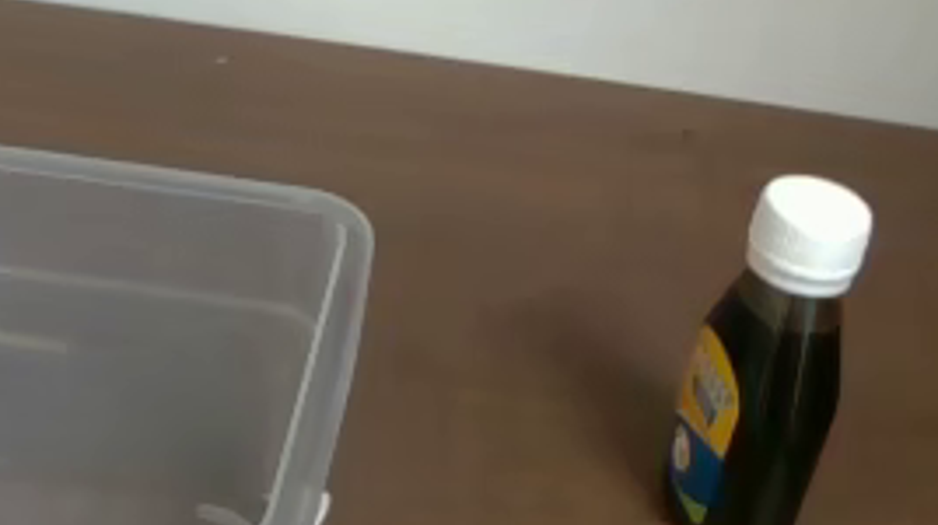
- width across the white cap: 2.9 centimeters
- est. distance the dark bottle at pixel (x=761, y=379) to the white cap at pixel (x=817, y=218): 4.8 centimeters
